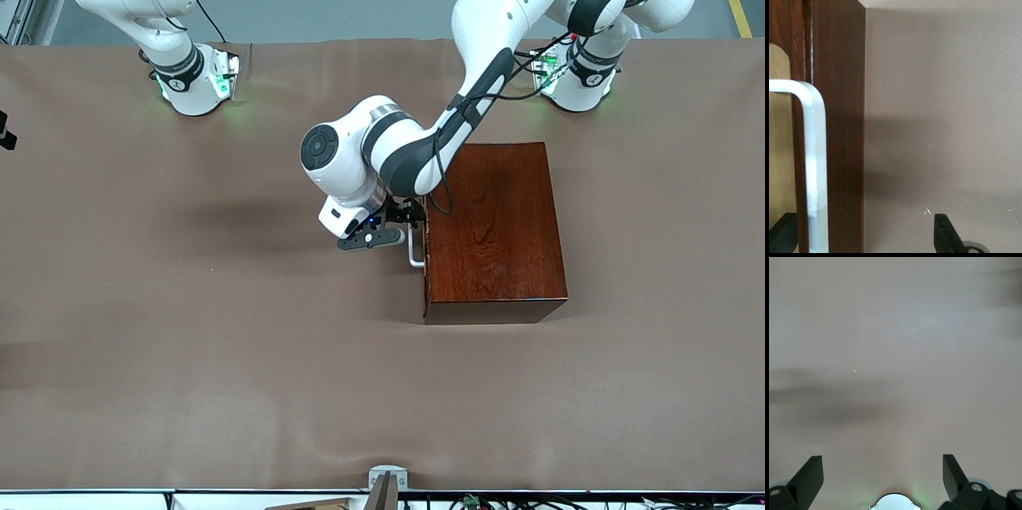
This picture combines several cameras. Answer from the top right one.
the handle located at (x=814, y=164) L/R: left
